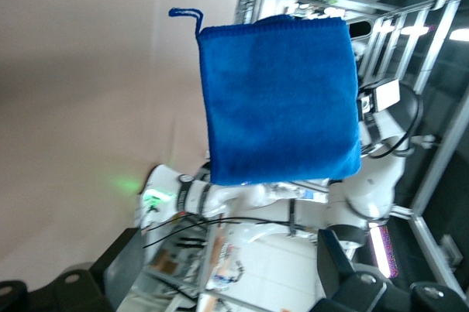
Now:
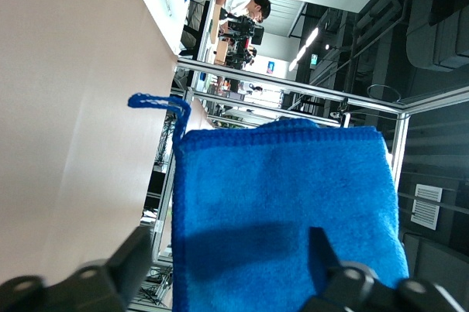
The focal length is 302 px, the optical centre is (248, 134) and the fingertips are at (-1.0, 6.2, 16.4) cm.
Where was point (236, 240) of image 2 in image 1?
[238, 92]
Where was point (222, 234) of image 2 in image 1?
[230, 89]
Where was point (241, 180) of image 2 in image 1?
[238, 56]
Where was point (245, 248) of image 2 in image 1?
[243, 97]
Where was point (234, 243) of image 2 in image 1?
[237, 94]
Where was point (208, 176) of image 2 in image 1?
[218, 54]
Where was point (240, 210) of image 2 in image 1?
[239, 75]
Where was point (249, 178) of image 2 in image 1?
[243, 55]
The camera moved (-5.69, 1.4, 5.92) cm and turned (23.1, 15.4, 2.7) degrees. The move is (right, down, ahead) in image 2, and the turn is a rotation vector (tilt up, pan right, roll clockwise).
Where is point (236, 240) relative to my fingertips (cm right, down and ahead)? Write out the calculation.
Same point in image 1: (238, 92)
Lens distortion: small
Corrected for the turn = (238, 92) rotated by (-23.1, -15.4, -2.7) degrees = (152, 220)
Disparity in x = 152 - 236 = -84 px
Pixels from centre = 152 - 248 = -96 px
Depth = (focal length × move right - pixels from centre × move ahead) / disparity = (302 × (-5.69) - (-96) × 5.92) / (-84) = (-1718.38 - (-568.32)) / (-84) = -1150.06 / (-84) = 13.7 cm
Right of the camera = (x - centre x) × depth / focal length = (236 - 248) × 13.7 / 302 = -0.5 cm
Down from the camera = (y - centre y) × depth / focal length = (240 - 134) × 13.7 / 302 = 4.8 cm
Offset = (right, down, depth) - fingertips = (-0.5, 4.8, 13.7) - (-1.0, 6.2, 16.4) = (0.5, -1.4, -2.7) cm
Between the fingers? maybe
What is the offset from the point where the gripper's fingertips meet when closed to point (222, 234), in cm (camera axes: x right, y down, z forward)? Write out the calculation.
Same point in image 1: (230, 89)
Lens distortion: small
Corrected for the turn = (230, 89) rotated by (-23.1, -15.4, -2.7) degrees = (143, 218)
Disparity in x = 143 - 222 = -79 px
Pixels from centre = 143 - 248 = -105 px
Depth = (focal length × move right - pixels from centre × move ahead) / disparity = (302 × (-5.69) - (-105) × 5.92) / (-79) = (-1718.38 - (-621.6)) / (-79) = -1096.78 / (-79) = 13.9 cm
Right of the camera = (x - centre x) × depth / focal length = (222 - 248) × 13.9 / 302 = -1.2 cm
Down from the camera = (y - centre y) × depth / focal length = (234 - 134) × 13.9 / 302 = 4.6 cm
Offset = (right, down, depth) - fingertips = (-1.2, 4.6, 13.9) - (-1.0, 6.2, 16.4) = (-0.2, -1.6, -2.5) cm
Between the fingers? no
